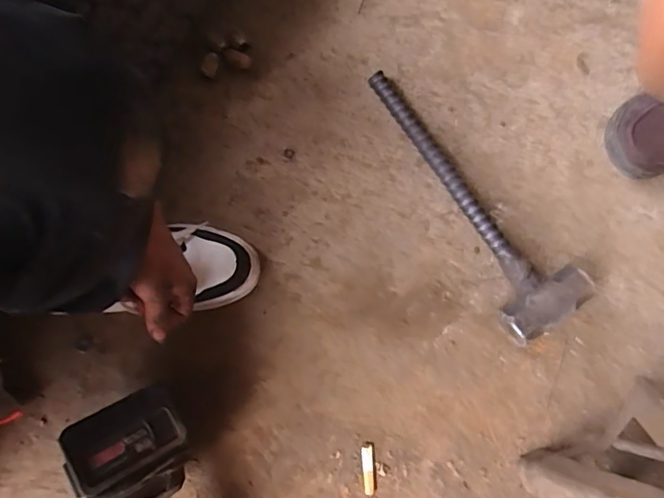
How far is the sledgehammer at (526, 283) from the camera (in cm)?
63.6
